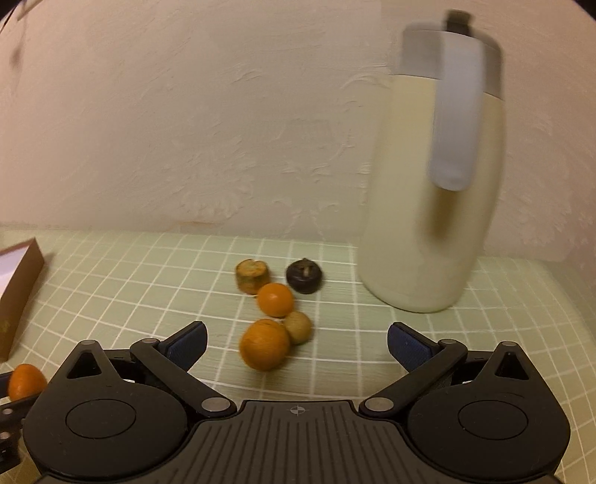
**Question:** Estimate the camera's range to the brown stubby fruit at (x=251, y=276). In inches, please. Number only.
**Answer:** 10.7

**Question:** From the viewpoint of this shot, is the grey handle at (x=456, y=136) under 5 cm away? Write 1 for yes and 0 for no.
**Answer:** 0

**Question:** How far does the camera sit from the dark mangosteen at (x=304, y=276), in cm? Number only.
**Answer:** 27.6

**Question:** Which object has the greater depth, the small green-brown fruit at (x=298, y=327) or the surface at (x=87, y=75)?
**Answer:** surface at (x=87, y=75)

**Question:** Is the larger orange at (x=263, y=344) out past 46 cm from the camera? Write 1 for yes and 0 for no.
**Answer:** 0

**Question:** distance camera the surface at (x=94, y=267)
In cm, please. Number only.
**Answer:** 30.8

